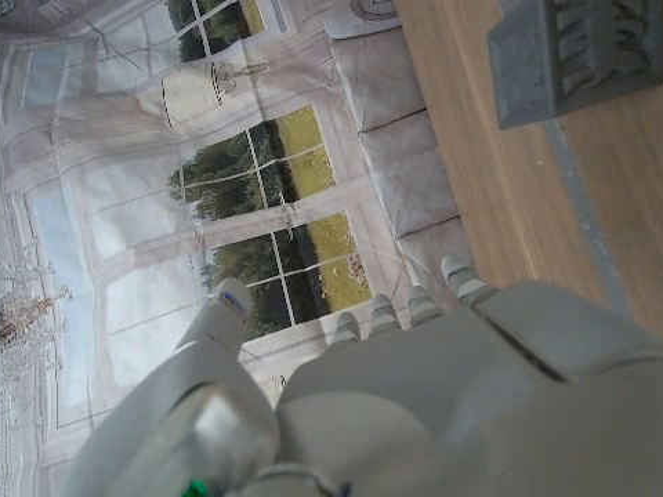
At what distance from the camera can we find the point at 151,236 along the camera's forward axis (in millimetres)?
511

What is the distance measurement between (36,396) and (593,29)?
820mm

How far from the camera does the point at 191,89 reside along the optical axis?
0.61 metres

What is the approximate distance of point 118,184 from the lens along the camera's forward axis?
21.60 inches

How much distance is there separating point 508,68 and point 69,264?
683 millimetres

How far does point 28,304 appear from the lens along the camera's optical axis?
577 millimetres

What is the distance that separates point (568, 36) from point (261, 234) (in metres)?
0.44

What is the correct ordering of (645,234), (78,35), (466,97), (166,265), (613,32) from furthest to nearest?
(78,35) > (166,265) > (466,97) > (645,234) > (613,32)

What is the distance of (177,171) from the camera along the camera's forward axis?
55.8cm

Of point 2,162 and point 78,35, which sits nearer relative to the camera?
point 2,162

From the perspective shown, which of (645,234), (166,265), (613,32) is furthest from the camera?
(166,265)

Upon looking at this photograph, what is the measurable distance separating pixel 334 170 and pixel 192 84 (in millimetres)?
333

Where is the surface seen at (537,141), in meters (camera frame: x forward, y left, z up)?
(0.252, -0.172, 0.081)

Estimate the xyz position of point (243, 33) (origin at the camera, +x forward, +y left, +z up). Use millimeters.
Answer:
(637, 176, 398)

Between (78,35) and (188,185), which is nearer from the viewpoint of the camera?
(188,185)

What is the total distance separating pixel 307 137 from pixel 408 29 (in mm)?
233

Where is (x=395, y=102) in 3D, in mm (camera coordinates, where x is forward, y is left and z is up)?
(546, -114, 236)

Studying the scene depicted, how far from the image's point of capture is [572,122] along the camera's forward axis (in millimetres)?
210

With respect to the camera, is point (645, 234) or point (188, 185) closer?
point (645, 234)

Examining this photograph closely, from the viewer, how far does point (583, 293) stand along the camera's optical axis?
0.791 feet

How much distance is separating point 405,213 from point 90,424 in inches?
22.79

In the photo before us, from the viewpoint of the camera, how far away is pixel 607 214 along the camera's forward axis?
19.9 cm

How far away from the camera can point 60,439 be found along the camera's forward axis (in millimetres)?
503
